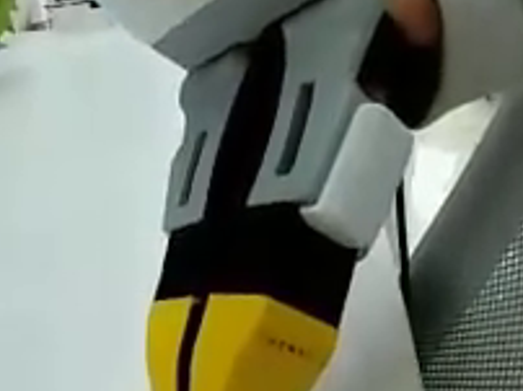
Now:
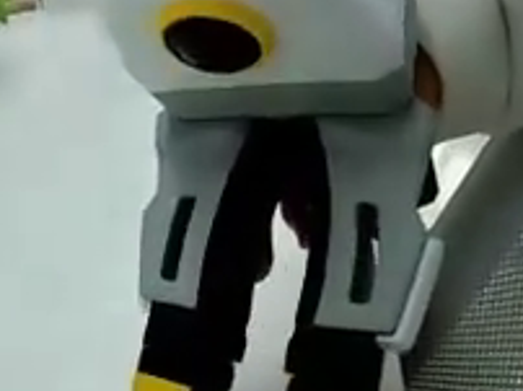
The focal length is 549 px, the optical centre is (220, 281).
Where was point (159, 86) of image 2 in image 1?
[148, 29]
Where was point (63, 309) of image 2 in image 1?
[63, 287]
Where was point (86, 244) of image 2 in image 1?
[89, 229]
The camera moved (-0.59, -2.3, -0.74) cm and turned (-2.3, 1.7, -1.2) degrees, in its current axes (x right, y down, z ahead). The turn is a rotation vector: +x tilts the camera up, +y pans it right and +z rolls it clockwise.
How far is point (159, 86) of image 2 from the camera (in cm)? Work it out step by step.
In image 1: (148, 29)
Lens distortion: too large to triangulate
Depth ≈ 14.7 cm
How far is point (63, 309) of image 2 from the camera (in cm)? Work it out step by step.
In image 1: (63, 287)
Lens distortion: small
Without the rotation = (63, 287) rotated by (2.3, -1.7, 1.2) degrees = (45, 261)
Disparity in y = 261 - 309 = -48 px
Pixels from centre = 261 - 281 = -20 px
Depth = (focal length · move down - pixels from centre · move ahead) / disparity = (549 · (-2.3) - (-20) · (-0.74)) / (-48) = (-1262.7 - 14.8) / (-48) = -1277.5 / (-48) = 26.6 cm
